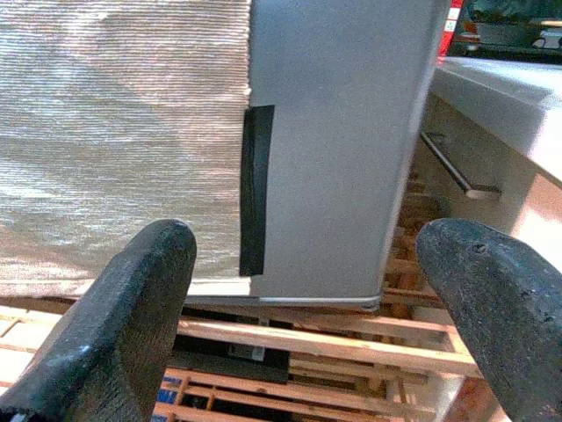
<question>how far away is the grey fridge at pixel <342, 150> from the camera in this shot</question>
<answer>21.9 centimetres</answer>
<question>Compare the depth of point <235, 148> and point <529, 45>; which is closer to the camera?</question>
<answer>point <235, 148></answer>
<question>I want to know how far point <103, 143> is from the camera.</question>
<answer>19.4 centimetres</answer>
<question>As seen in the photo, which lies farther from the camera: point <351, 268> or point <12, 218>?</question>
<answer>point <351, 268></answer>
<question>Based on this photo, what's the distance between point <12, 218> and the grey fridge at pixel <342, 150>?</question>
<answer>20.5 centimetres</answer>
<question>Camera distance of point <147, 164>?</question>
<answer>20.2 centimetres</answer>
